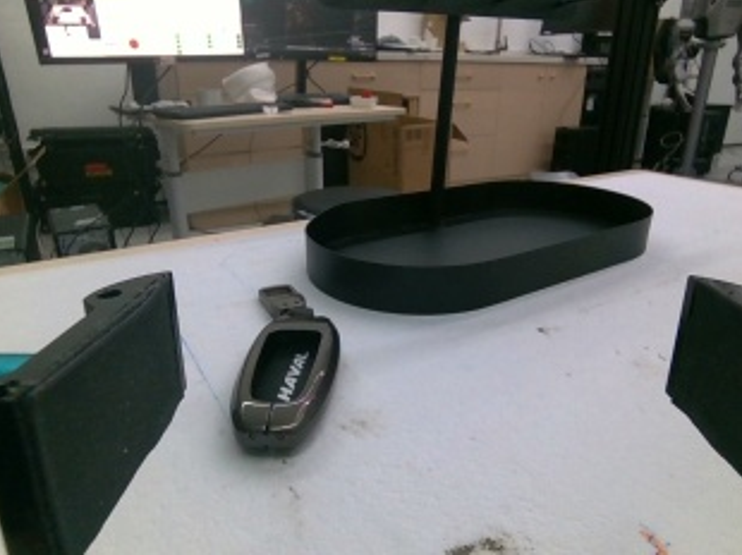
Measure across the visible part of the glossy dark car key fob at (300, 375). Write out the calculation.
Physical size ≈ 3.9 cm
Edges: (244, 361), (332, 384)
Size in the image = √((332 − 244)² + (384 − 361)²) = 91 px
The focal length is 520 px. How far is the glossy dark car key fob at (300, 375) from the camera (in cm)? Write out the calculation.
Distance = focal length × physical size / size in the image = 520 × 3.9 / 91 = 22.3 cm
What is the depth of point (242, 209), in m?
2.158
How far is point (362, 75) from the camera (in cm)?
254.9
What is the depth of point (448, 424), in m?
0.211
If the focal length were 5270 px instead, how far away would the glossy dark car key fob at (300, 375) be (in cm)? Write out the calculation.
Distance = focal length × physical size / size in the image = 5270 × 3.9 / 91 = 225.9 cm
